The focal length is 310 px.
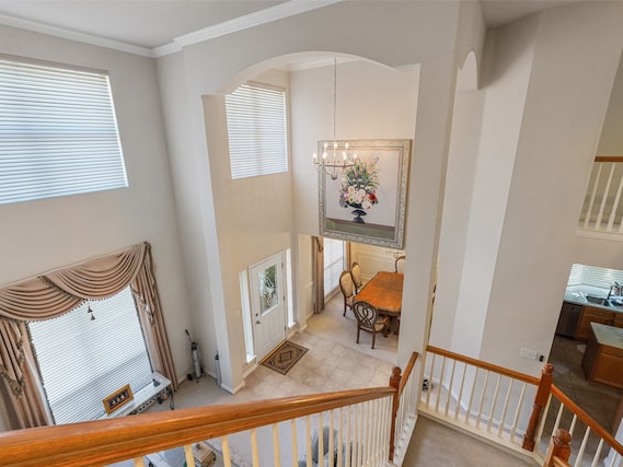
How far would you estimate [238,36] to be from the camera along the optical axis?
3.13 m

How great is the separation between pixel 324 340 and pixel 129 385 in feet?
11.5

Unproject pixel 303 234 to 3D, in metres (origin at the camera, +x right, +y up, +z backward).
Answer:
(-0.16, -0.02, -6.08)

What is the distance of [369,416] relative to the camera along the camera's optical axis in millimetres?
2142

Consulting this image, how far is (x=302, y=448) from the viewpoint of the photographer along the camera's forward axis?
4.07 metres

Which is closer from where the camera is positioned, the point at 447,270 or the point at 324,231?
the point at 447,270

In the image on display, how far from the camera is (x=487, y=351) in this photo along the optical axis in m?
4.07

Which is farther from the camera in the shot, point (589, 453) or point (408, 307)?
point (589, 453)

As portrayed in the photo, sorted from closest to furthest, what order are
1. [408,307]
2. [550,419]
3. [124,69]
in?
[408,307]
[124,69]
[550,419]

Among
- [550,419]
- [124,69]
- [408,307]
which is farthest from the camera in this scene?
[550,419]

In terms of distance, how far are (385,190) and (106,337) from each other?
441 cm

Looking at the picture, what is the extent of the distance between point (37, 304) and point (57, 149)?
162 cm

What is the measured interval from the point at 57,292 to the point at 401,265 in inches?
274

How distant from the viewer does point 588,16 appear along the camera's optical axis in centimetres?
303

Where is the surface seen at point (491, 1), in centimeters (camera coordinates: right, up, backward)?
(162, 211, -287)

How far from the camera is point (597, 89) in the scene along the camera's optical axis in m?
3.12

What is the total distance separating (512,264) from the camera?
3.73 m

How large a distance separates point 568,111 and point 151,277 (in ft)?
17.2

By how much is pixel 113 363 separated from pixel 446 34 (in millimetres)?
5109

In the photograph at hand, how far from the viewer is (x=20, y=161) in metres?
2.88

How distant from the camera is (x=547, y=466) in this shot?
2193 mm

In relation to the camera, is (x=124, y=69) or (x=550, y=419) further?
(x=550, y=419)

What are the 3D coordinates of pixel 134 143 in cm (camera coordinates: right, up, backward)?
(-226, 114, -382)
